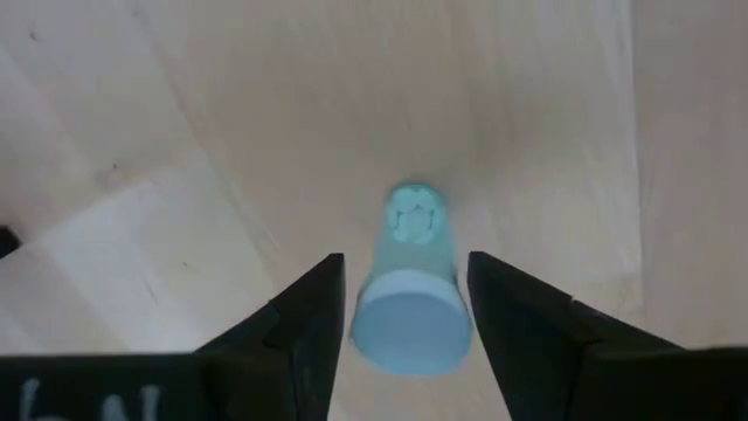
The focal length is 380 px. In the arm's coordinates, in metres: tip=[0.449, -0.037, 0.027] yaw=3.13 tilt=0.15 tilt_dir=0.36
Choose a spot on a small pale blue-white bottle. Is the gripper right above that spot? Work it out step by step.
Small pale blue-white bottle: at (409, 291)
Going straight down, the gripper lands at: (410, 271)
Gap right in the image ≈ 0.001 m
Gap up in the image ≈ 0.011 m (measured in the arm's xy plane; from this camera angle, the point appears below the landing spot)
Image right, in the arm's axes = (cos(yaw), sin(yaw)) = (cos(3.13), sin(3.13)) = (-1.000, 0.012)
Image up, in the arm's axes = (-sin(yaw), cos(yaw)) = (-0.012, -1.000)
Move = gap right × image right + gap up × image up = 0.001 × (-1.000, 0.012) + 0.011 × (-0.012, -1.000) = (-0.001, -0.011) m
New position = tip + move = (0.449, -0.037) + (-0.001, -0.011) = (0.448, -0.048) m
Distance to move = √((-0.001)² + (-0.011)²) = 0.011 m
Lined up (within 0.02 m)? 0.011 < 0.02, so yes
